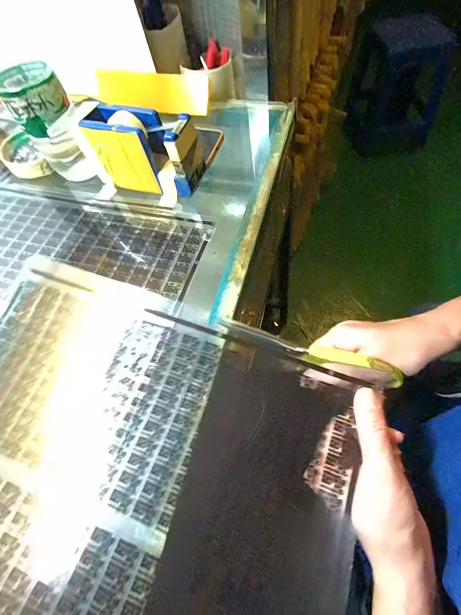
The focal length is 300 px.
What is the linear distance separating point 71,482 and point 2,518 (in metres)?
0.05

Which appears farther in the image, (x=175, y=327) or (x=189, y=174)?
(x=189, y=174)

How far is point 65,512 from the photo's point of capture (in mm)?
231

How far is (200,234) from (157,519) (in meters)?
0.26

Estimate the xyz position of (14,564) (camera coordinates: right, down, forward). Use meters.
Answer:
(-0.144, 0.173, 0.221)

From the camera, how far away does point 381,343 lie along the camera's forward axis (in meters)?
0.24

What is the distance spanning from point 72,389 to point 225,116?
469 millimetres

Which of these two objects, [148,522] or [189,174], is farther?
[189,174]

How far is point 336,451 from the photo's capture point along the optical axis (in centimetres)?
22.5

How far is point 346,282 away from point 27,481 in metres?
1.15

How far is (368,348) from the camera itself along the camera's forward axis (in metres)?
0.24

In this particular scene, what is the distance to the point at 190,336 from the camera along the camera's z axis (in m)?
0.27

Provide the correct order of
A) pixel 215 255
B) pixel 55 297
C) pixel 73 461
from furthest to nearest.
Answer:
pixel 215 255
pixel 55 297
pixel 73 461

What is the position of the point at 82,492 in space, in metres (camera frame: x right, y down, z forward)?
(-0.108, 0.136, 0.236)

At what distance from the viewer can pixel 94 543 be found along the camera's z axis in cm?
21.9

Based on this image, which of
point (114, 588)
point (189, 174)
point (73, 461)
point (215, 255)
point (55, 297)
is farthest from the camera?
point (215, 255)

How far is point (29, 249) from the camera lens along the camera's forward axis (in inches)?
14.44

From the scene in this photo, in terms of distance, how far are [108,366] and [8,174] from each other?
1.178 ft

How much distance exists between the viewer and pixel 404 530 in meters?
0.18

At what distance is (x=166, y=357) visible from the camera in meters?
0.27

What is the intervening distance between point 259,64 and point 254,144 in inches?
4.61

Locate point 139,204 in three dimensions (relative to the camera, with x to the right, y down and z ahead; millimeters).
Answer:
(-110, -128, 376)

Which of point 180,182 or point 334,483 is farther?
point 180,182
